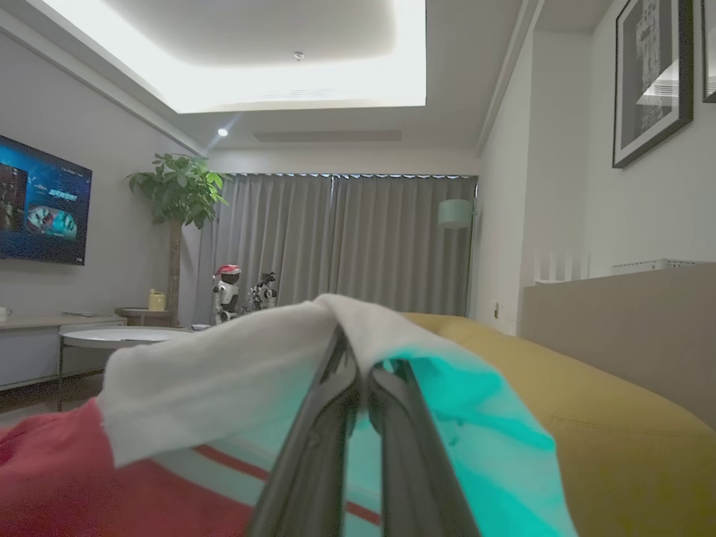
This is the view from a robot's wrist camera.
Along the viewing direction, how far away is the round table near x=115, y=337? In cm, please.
Maybe 208.1 centimeters.
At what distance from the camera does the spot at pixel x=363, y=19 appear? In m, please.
Roughly 2.395 meters.
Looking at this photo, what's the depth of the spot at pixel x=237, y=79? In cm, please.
Estimated at 319.6 centimeters.
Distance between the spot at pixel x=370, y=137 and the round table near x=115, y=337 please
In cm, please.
It's about 289.2 centimeters.
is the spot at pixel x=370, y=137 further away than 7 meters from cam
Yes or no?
no
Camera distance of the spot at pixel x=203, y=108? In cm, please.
It's about 338.4 centimeters away.
